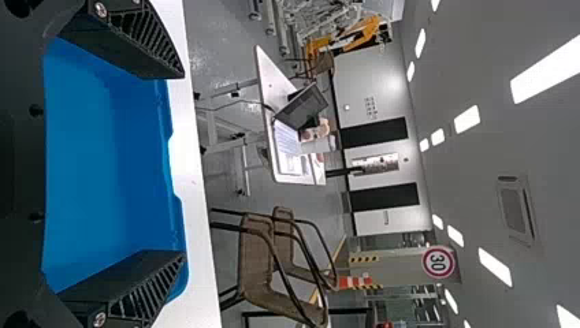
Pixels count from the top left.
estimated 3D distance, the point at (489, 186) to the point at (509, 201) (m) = 0.75
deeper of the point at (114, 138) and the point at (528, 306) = point at (528, 306)
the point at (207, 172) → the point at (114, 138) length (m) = 1.70
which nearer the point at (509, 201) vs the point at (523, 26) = point at (523, 26)
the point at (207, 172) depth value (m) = 2.06
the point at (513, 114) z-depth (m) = 3.45
